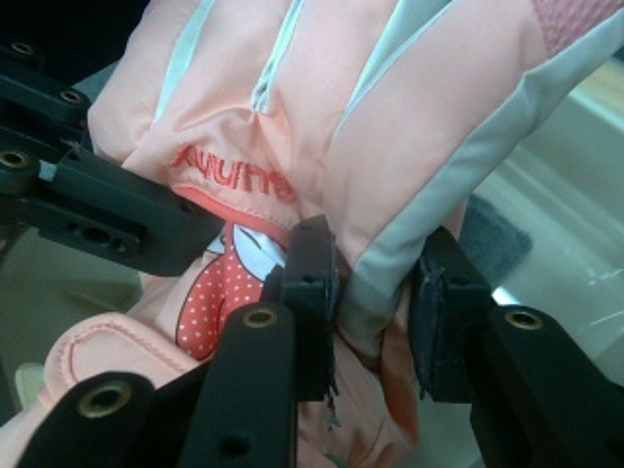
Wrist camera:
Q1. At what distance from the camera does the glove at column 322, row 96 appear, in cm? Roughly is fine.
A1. 8 cm

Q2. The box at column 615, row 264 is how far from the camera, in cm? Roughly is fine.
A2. 20 cm

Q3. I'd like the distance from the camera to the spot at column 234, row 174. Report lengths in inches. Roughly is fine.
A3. 4 in

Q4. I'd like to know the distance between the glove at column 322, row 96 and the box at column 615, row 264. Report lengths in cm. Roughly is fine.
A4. 19 cm

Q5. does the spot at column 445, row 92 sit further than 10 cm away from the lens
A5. nope

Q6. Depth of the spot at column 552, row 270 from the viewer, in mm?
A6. 206 mm

